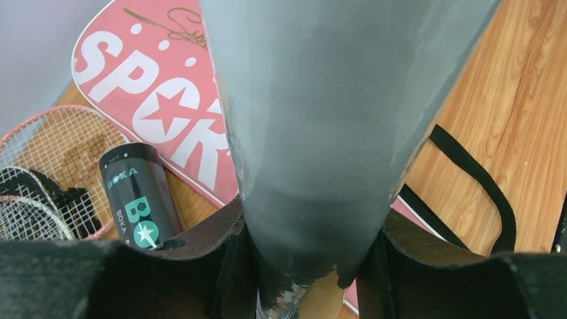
Sweeping a vertical line from the image's left edge toward its right, would it reach the black strap located at 441,137 before the grey shaft located at 342,44?
no
If the image is given a quarter turn clockwise, would the grey shaft located at 342,44 end up below or above the black strap located at 441,137?
above
Does the black strap located at 441,137 fail to be nearer the camera than the grey shaft located at 342,44?
yes
